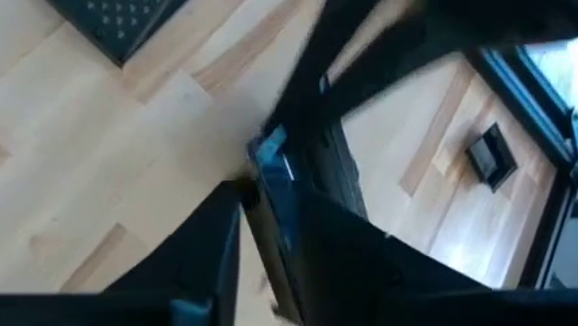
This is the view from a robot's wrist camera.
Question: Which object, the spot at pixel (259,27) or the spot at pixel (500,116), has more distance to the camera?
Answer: Ranking the spot at pixel (259,27) and the spot at pixel (500,116) by depth, the farther comes out as the spot at pixel (500,116).

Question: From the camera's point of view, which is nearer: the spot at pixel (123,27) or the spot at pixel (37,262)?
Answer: Of the spot at pixel (123,27) and the spot at pixel (37,262), the one in front from the camera's view is the spot at pixel (37,262).

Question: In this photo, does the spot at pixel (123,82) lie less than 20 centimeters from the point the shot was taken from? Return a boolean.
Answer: False

